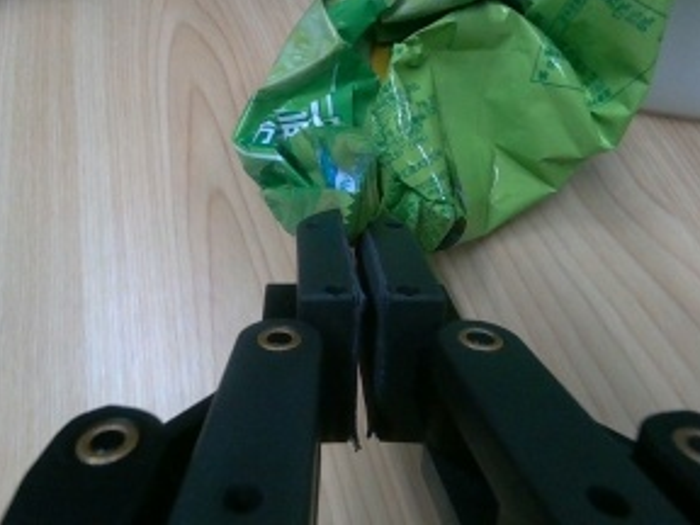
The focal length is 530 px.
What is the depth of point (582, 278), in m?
0.149
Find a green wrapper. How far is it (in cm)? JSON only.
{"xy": [453, 86], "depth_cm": 12.9}
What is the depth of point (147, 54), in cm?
21.5
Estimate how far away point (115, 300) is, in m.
0.161
